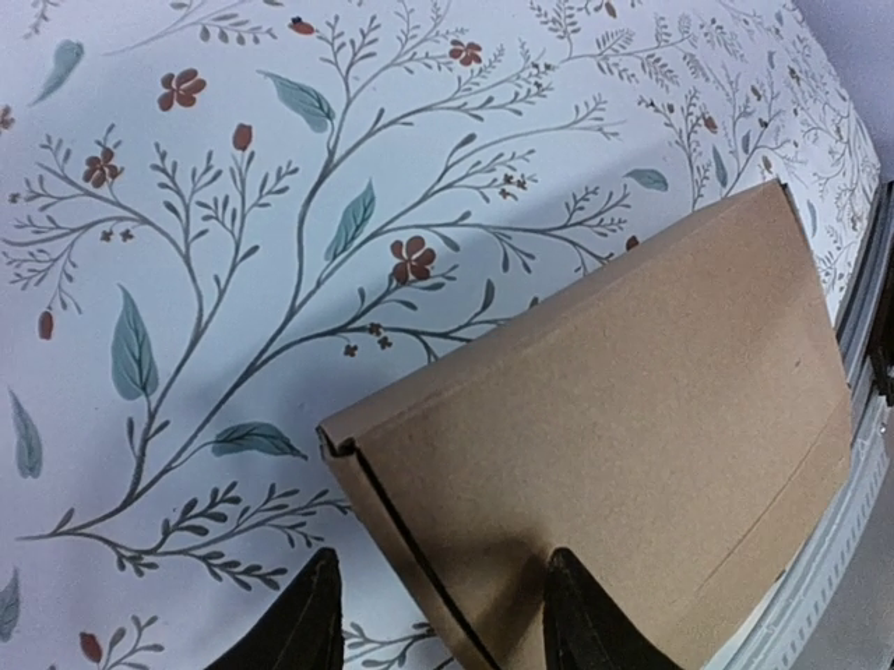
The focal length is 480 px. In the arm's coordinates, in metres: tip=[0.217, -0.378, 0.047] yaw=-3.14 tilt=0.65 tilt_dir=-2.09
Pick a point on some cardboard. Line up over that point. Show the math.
Cardboard: at (650, 425)
Going straight down, the gripper lands at: (444, 574)
Gap right in the picture ~ 0.051 m
Gap up in the picture ~ 0.031 m
Picture right, in the arm's axes = (cos(yaw), sin(yaw)) = (cos(-3.14), sin(-3.14)) = (-1.000, -0.002)
Picture up, in the arm's axes = (-sin(yaw), cos(yaw)) = (0.002, -1.000)
Move = gap right * picture right + gap up * picture up = 0.051 * (-1.000, -0.002) + 0.031 * (0.002, -1.000) = (-0.051, -0.031) m
Target = tip + move = (0.217, -0.378) + (-0.051, -0.031) = (0.166, -0.409) m
Distance to move = sqrt((-0.051)**2 + (-0.031)**2) = 0.060 m
Already lined up (within 0.02 m)? 0.060 >= 0.02, so no
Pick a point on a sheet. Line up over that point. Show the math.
Sheet: at (271, 203)
Going straight down, the gripper lands at: (444, 574)
Gap right in the picture ~ -0.038 m
Gap up in the picture ~ 0.094 m
Picture right, in the arm's axes = (cos(yaw), sin(yaw)) = (cos(-3.14), sin(-3.14)) = (-1.000, -0.002)
Picture up, in the arm's axes = (-sin(yaw), cos(yaw)) = (0.002, -1.000)
Move = gap right * picture right + gap up * picture up = -0.038 * (-1.000, -0.002) + 0.094 * (0.002, -1.000) = (0.038, -0.094) m
Target = tip + move = (0.217, -0.378) + (0.038, -0.094) = (0.255, -0.472) m
Distance to move = sqrt(0.038**2 + (-0.094)**2) = 0.101 m
Already lined up (within 0.02 m)? 0.101 >= 0.02, so no
